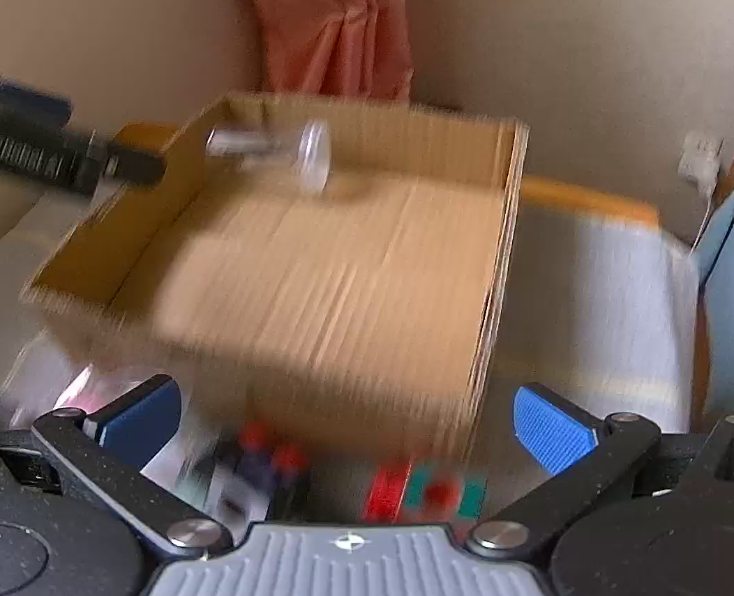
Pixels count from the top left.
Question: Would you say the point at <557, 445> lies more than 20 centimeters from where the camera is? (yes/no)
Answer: No.

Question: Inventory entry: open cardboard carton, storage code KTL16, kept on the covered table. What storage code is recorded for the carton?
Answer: KTL16

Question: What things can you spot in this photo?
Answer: I can see an open cardboard box with a clear plastic or glass object in it, gripper fingers with blue pads, a hanging reddish cloth, a wall outlet and some blurry colourful items.

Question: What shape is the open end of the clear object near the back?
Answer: Round

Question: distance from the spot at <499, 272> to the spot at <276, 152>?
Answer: Roughly 24.2 centimeters in a straight line.

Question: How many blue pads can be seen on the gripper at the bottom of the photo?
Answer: There are two blue pads on the gripper at the bottom.

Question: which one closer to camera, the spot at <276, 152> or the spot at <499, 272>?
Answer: The spot at <499, 272> is nearer.

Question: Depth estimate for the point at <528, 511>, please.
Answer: Maybe 6.5 centimeters.

